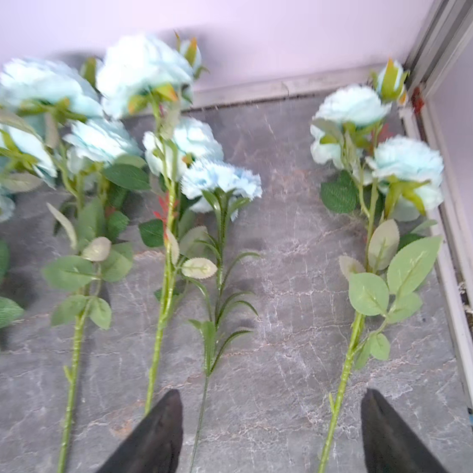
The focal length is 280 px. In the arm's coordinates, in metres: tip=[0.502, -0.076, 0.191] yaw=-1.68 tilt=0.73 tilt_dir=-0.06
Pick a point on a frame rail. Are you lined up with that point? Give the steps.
Frame rail: at (468, 334)
Spot straight below the gripper: (278, 360)
Gap right in the image ≈ 0.184 m
Gap up in the image ≈ 0.024 m
Image right, in the arm's axes = (cos(yaw), sin(yaw)) = (cos(-1.68), sin(-1.68)) = (-0.109, -0.994)
Image up, in the arm's axes = (-sin(yaw), cos(yaw)) = (0.994, -0.109)
Move = gap right × image right + gap up × image up = 0.184 × (-0.109, -0.994) + 0.024 × (0.994, -0.109) = (0.004, -0.186) m
New position = tip + move = (0.502, -0.076) + (0.004, -0.186) = (0.506, -0.262) m
Distance to move = √(0.004² + (-0.186)²) = 0.186 m
Lined up (within 0.02 m)? 0.186 ≥ 0.02, so no
